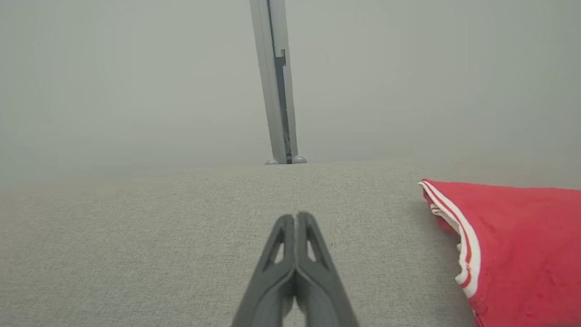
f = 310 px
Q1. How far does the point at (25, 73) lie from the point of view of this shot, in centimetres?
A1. 77.2 cm

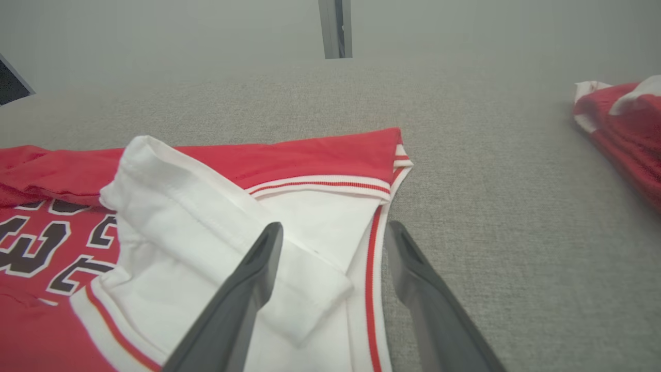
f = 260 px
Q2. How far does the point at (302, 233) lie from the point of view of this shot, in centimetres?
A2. 13.4 cm

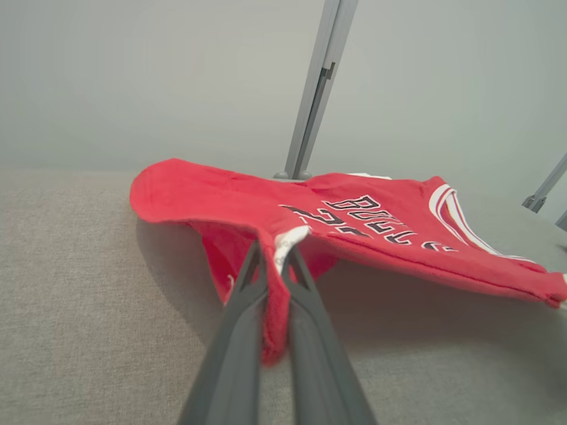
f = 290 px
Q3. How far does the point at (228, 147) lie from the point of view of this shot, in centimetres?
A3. 68.5 cm

